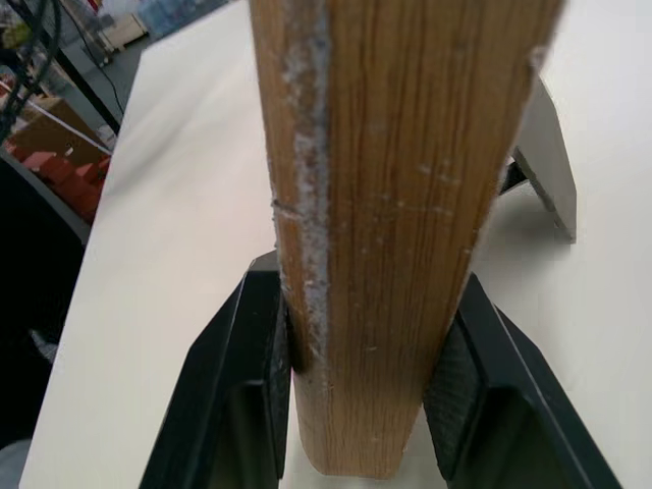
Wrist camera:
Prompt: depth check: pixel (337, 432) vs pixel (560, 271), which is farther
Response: pixel (560, 271)

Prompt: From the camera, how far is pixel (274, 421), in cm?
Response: 6.3

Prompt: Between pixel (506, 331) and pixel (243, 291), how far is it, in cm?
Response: 4.4

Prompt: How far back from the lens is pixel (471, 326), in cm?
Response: 6.3

